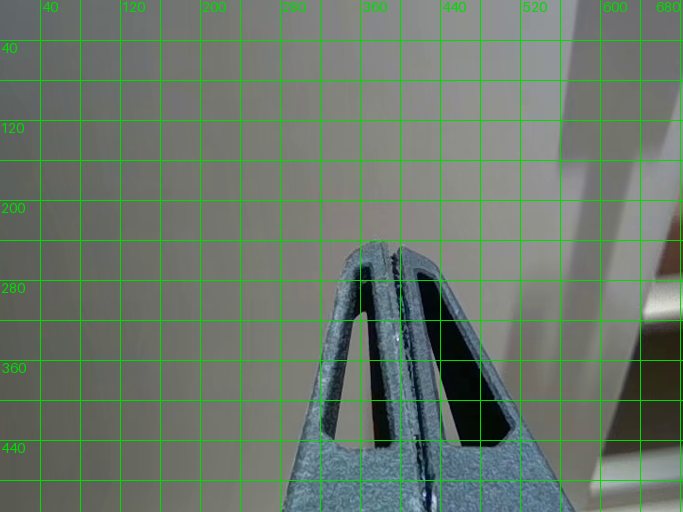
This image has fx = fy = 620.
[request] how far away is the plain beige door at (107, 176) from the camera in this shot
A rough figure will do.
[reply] About 0.40 meters from the camera.
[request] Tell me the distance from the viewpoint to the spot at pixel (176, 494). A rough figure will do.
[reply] The depth is 0.61 meters.
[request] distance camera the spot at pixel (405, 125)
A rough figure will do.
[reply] The depth is 0.40 meters.
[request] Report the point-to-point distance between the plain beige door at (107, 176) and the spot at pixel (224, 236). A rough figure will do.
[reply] It comes to 0.09 meters.
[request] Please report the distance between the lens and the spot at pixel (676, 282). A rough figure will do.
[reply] About 0.69 meters.
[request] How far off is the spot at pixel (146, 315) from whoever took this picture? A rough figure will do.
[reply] 0.47 meters, roughly.
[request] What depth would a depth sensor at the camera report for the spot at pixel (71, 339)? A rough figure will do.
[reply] Estimated at 0.48 meters.
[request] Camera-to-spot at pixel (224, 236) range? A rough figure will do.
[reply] Roughly 0.44 meters from the viewpoint.
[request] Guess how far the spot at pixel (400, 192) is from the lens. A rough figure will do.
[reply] I'd say 0.43 meters.
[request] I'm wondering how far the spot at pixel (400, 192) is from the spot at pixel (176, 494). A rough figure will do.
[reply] Around 0.40 meters.
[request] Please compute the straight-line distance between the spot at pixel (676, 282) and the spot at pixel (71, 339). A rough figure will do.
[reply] About 0.63 meters apart.
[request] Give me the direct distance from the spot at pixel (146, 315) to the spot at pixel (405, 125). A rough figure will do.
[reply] Close to 0.24 meters.
